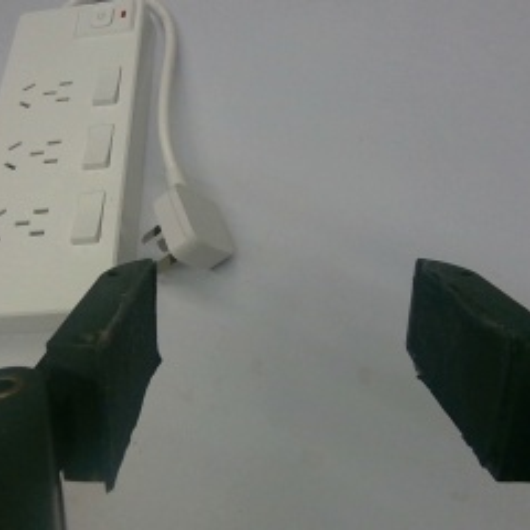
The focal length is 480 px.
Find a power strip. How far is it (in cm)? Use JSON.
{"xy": [49, 230], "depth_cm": 23.8}
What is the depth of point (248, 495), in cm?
19.8
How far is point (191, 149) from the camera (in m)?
0.278
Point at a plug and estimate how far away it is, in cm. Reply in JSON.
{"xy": [191, 235], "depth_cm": 21.4}
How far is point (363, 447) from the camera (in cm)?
20.0
